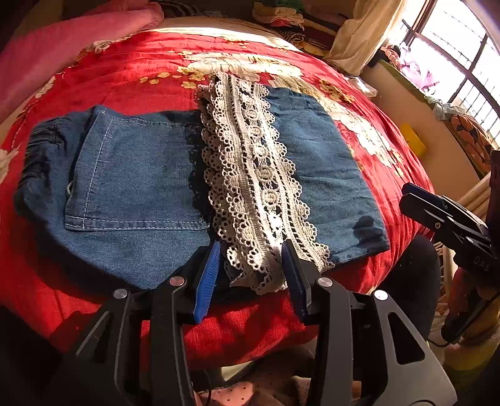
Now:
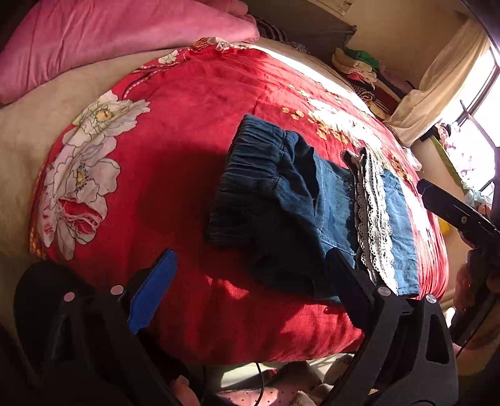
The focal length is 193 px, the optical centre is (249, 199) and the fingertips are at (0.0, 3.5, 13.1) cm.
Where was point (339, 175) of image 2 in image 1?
[178, 122]
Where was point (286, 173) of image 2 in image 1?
[46, 167]
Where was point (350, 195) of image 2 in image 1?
[194, 141]
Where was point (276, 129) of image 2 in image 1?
[52, 123]
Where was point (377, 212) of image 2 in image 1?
[242, 147]
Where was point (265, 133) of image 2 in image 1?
[40, 135]
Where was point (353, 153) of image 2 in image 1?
[204, 86]
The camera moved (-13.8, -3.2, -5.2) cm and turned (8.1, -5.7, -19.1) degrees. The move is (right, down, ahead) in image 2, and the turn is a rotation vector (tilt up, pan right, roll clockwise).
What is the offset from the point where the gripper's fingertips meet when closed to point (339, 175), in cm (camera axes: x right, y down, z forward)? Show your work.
Match in image 1: (178, 122)
Lens distortion: too large to triangulate
Depth ≈ 22.2 cm
Right of the camera ≈ 11.2 cm
Down from the camera ≈ -3.0 cm
From the fingertips = (right, down, depth) - fingertips = (11.2, -3.0, 22.2) - (0.0, 3.5, 13.1) = (11.2, -6.5, 9.1) cm
Between the fingers? no
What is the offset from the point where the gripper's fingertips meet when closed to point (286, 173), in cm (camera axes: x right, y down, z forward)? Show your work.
Match in image 1: (46, 167)
Lens distortion: too large to triangulate
Depth ≈ 13.6 cm
Right of the camera = (x - centre x) · depth / focal length = (286 - 249) · 13.6 / 193 = 2.6 cm
Down from the camera = (y - centre y) · depth / focal length = (173 - 199) · 13.6 / 193 = -1.8 cm
From the fingertips = (right, down, depth) - fingertips = (2.6, -1.8, 13.6) - (0.0, 3.5, 13.1) = (2.6, -5.3, 0.5) cm
Between the fingers? no
